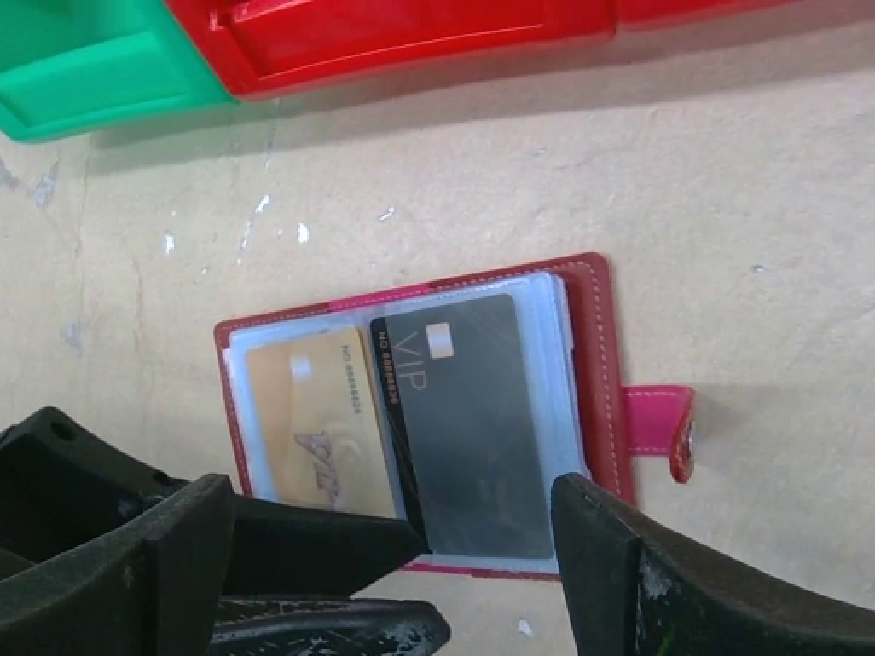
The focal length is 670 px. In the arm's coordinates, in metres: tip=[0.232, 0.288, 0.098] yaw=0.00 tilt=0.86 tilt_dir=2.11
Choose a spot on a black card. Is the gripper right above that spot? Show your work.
Black card: at (451, 365)
Where the gripper would land: (513, 431)
Error right in the picture: about -0.022 m
Error up in the picture: about 0.019 m
Picture right, in the arm's axes = (cos(yaw), sin(yaw)) = (cos(0.00), sin(0.00)) = (1.000, 0.000)
Picture up, in the arm's axes = (-sin(yaw), cos(yaw)) = (0.000, 1.000)
Move = error right * picture right + error up * picture up = -0.022 * (1.000, 0.000) + 0.019 * (0.000, 1.000) = (-0.022, 0.019) m
Goal = tip + move = (0.232, 0.288) + (-0.022, 0.019) = (0.210, 0.307) m
Distance to move = sqrt((-0.022)^2 + 0.019^2) = 0.029 m
Lined up (within 0.02 m)? 0.029 >= 0.02, so no
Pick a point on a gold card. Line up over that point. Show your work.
Gold card: at (311, 382)
Where the gripper would land: (513, 431)
Error right in the picture: about -0.083 m
Error up in the picture: about 0.009 m
Picture right, in the arm's axes = (cos(yaw), sin(yaw)) = (cos(0.00), sin(0.00)) = (1.000, 0.000)
Picture up, in the arm's axes = (-sin(yaw), cos(yaw)) = (0.000, 1.000)
Move = error right * picture right + error up * picture up = -0.083 * (1.000, 0.000) + 0.009 * (0.000, 1.000) = (-0.083, 0.009) m
Goal = tip + move = (0.232, 0.288) + (-0.083, 0.009) = (0.149, 0.297) m
Distance to move = sqrt((-0.083)^2 + 0.009^2) = 0.083 m
Lined up already (within 0.02 m)? 0.083 >= 0.02, so no
